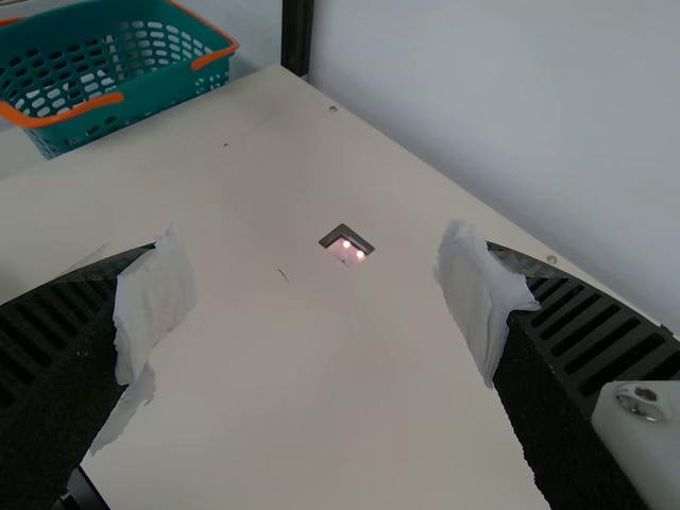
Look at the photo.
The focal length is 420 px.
closest between the point at <220, 455> and the point at <58, 236> = the point at <220, 455>
closest between the point at <342, 238> and the point at <357, 406> = the point at <357, 406>
closest between the point at <283, 169> and the point at <613, 49> = the point at <613, 49>
